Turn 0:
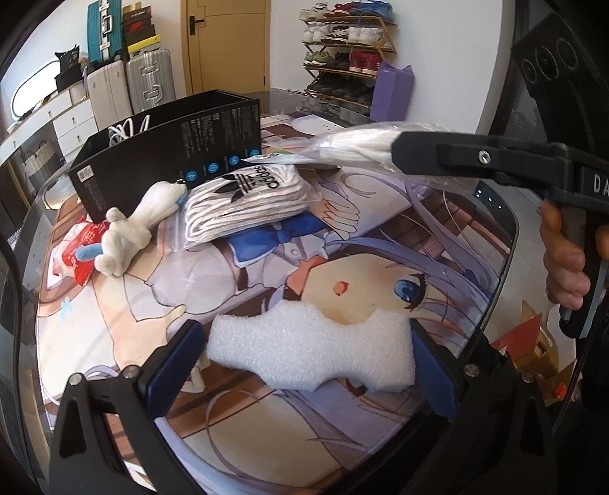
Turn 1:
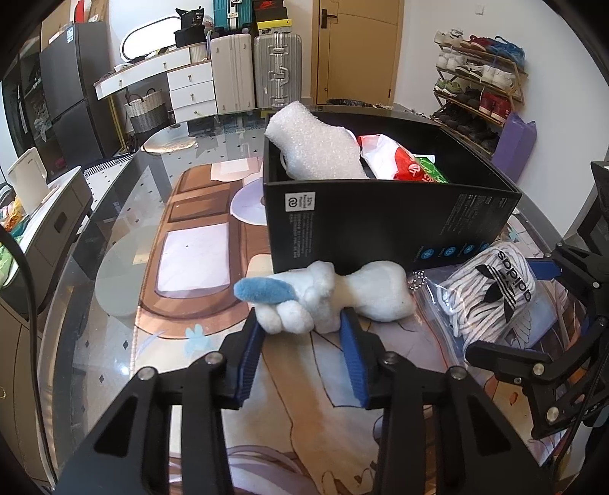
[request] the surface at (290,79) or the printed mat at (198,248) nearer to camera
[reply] printed mat at (198,248)
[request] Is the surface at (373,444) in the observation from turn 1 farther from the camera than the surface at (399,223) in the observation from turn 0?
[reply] no
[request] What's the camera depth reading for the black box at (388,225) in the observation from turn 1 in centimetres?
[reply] 11.4
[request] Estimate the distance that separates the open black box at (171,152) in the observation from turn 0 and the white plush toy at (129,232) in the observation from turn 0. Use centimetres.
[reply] 7.4
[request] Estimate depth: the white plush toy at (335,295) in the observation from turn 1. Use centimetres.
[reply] 11.5
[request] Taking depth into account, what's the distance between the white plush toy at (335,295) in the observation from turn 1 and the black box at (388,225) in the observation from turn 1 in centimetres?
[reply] 4.5
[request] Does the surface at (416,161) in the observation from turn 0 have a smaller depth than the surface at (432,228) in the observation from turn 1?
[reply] yes
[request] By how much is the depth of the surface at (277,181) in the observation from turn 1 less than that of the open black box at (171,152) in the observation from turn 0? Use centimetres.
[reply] 4.6
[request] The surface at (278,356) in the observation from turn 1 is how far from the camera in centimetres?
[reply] 11.8
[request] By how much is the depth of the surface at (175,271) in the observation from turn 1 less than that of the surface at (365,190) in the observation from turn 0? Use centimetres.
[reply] 6.9
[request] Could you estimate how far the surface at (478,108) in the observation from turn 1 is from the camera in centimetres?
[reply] 95.1
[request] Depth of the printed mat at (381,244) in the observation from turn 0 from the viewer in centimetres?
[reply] 17.4
